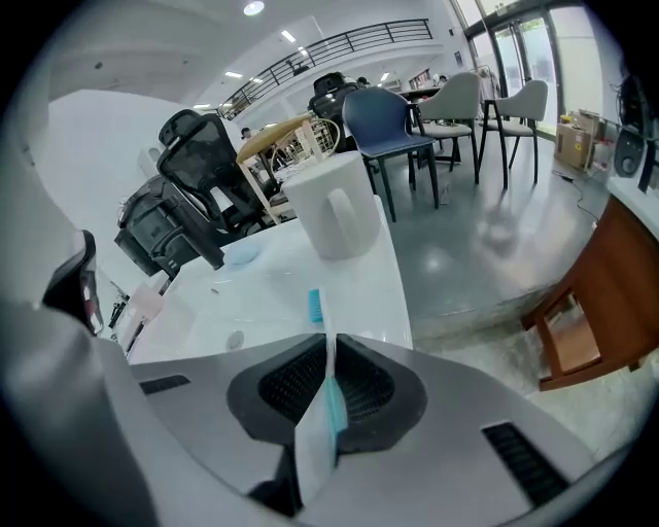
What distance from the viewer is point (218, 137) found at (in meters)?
0.613

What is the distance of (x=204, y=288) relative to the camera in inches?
11.34

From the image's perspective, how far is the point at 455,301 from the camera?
1.714ft

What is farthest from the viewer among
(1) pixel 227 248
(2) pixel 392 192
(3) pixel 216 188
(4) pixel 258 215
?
(2) pixel 392 192

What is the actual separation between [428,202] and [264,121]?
6114mm

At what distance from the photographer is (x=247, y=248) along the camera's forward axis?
0.289 meters

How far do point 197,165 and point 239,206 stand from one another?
37.3 centimetres

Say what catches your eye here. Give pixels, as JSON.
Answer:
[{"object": "toothbrush", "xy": [330, 396]}]

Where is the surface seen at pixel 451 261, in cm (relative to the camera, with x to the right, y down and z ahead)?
(56.5, 1.9, 62.9)

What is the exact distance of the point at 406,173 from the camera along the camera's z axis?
4.408 feet

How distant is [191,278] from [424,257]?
3.044 feet

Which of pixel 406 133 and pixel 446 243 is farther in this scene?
pixel 406 133

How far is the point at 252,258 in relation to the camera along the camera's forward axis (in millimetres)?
264

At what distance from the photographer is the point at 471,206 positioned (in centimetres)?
77.9

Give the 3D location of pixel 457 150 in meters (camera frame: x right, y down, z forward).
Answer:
(1.207, -1.026, 1.069)

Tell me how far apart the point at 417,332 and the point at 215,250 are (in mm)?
689

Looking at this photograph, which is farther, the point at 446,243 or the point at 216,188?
the point at 216,188

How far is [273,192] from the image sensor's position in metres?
1.129
